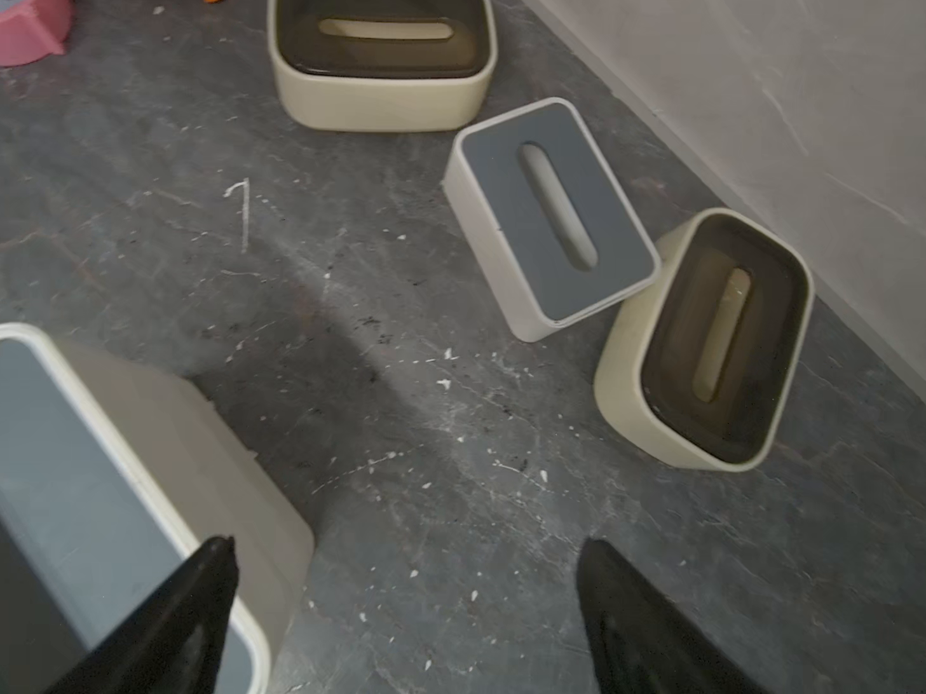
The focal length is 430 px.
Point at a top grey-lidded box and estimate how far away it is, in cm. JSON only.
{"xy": [557, 238], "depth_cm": 36.9}
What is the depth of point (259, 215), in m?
0.392
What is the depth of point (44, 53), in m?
0.400
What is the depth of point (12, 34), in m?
0.378
